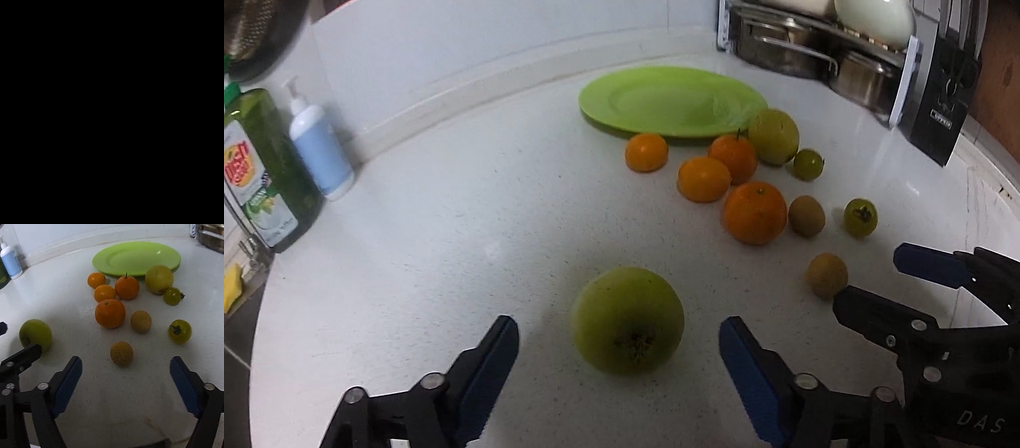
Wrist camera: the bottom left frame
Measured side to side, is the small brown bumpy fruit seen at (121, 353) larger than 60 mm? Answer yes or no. no
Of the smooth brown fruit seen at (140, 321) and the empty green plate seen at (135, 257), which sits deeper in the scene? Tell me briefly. Probably the empty green plate.
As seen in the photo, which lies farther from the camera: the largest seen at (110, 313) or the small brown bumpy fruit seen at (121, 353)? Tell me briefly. The largest, I'd say.
